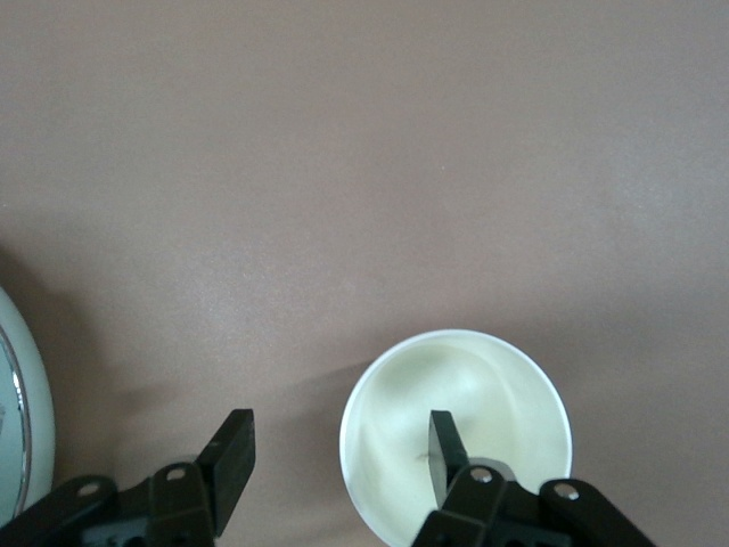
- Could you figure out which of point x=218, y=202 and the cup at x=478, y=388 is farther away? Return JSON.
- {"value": "point x=218, y=202"}
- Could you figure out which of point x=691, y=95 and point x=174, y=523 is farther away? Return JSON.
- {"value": "point x=691, y=95"}
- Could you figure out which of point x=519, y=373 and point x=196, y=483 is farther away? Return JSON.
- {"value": "point x=519, y=373"}
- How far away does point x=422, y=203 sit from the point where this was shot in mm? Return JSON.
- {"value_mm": 241}
